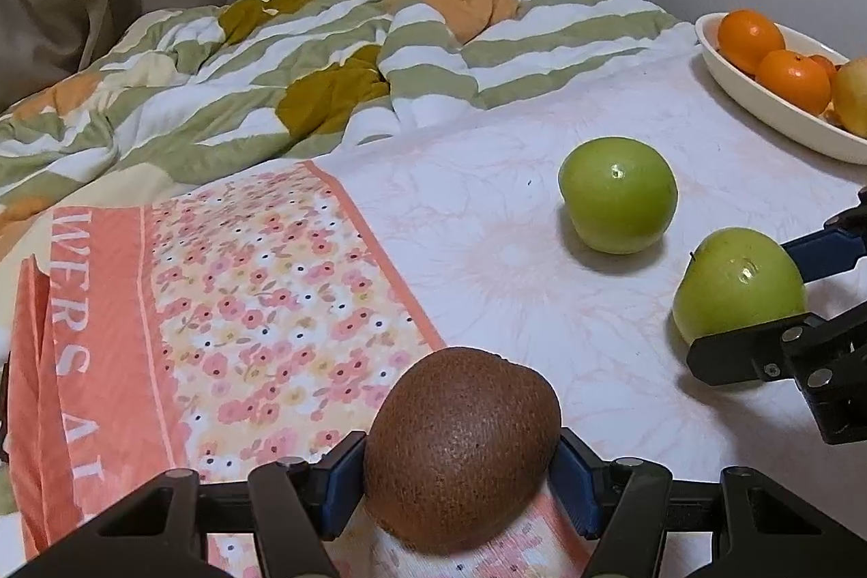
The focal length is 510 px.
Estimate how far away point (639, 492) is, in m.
0.09
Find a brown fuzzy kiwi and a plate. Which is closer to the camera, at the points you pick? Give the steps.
Brown fuzzy kiwi: pixel (462, 439), depth ≈ 13.1 cm
Plate: pixel (811, 132), depth ≈ 25.6 cm
Depths: 13.1 < 25.6
Closer: brown fuzzy kiwi
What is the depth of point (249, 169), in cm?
56.1
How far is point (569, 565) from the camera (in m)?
0.15
